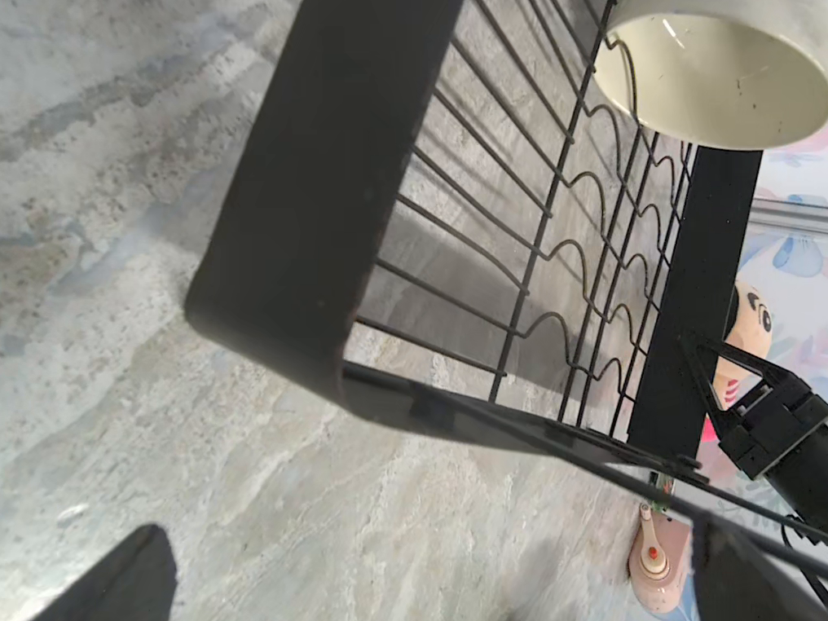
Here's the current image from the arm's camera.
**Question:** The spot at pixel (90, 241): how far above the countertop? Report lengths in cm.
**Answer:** Roughly 0.0 cm

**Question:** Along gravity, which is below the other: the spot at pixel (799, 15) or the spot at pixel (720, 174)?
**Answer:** The spot at pixel (720, 174)

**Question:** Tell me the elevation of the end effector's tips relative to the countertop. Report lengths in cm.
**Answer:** Roughly 8.5 cm

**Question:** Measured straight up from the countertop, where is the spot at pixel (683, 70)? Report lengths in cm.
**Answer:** Roughly 4.8 cm

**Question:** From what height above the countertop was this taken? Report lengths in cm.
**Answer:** Roughly 13.1 cm

